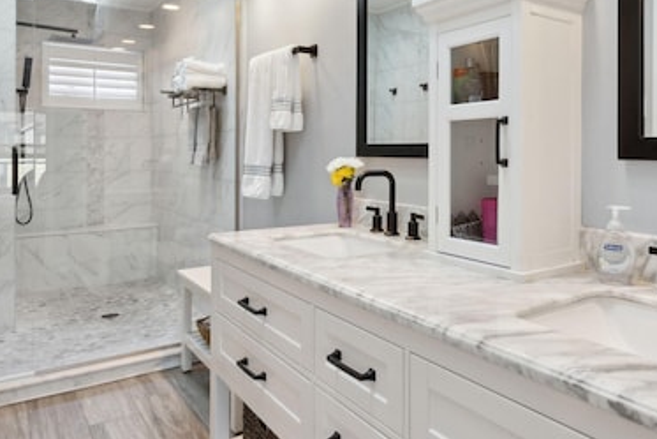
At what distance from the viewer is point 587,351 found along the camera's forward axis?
72 cm

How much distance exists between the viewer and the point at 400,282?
116 cm

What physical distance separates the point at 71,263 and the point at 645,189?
13.0ft

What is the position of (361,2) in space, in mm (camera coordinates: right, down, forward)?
(132, -842, 2017)

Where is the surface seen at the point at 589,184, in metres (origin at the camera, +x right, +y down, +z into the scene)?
(0.64, -0.09, 1.25)

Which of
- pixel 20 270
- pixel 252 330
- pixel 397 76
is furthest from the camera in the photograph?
pixel 20 270

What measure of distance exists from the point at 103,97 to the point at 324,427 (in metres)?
3.60

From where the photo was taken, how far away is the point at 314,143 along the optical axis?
2.45m

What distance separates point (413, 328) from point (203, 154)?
9.33 ft

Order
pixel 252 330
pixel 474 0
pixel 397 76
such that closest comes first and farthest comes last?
pixel 474 0 → pixel 252 330 → pixel 397 76

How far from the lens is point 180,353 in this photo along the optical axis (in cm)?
311

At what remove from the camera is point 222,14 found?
3283mm

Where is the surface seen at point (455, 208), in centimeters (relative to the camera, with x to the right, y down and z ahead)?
(33, -3, 137)

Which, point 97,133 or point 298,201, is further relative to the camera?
point 97,133

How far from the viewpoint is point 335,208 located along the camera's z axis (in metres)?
2.28

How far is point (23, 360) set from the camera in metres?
3.08

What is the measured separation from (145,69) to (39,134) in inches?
34.0

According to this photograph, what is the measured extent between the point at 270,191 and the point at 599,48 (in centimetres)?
170

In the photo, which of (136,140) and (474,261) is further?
(136,140)

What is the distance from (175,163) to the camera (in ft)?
13.2

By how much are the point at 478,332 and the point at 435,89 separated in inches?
30.2

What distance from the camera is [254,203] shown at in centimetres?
302
